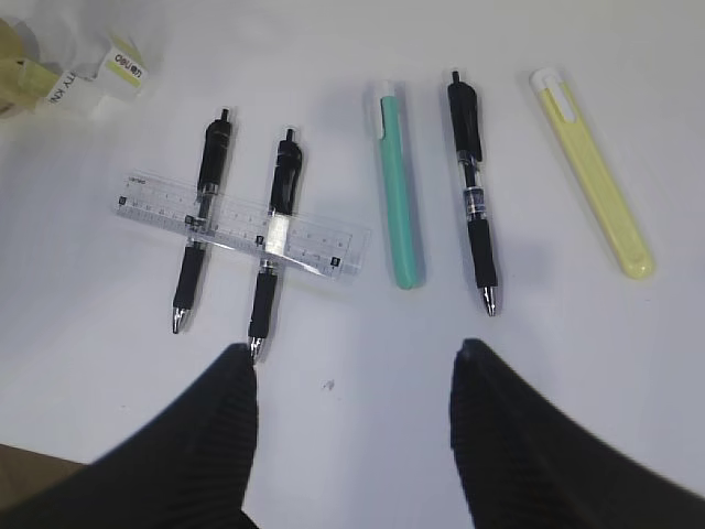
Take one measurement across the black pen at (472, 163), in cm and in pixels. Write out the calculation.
Real size ≈ 14.7 cm
Edge pixels: (459, 74), (494, 314)
Apparent size = √((494 - 459)² + (314 - 74)²) = 243 px
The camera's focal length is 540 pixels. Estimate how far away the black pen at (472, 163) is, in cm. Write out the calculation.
Depth = focal length × real size / apparent size = 540 × 14.7 / 243 = 32.7 cm
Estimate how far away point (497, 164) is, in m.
0.317
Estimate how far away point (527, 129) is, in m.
0.317
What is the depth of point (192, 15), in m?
0.383
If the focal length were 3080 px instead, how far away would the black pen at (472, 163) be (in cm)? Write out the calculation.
Depth = focal length × real size / apparent size = 3080 × 14.7 / 243 = 186.3 cm
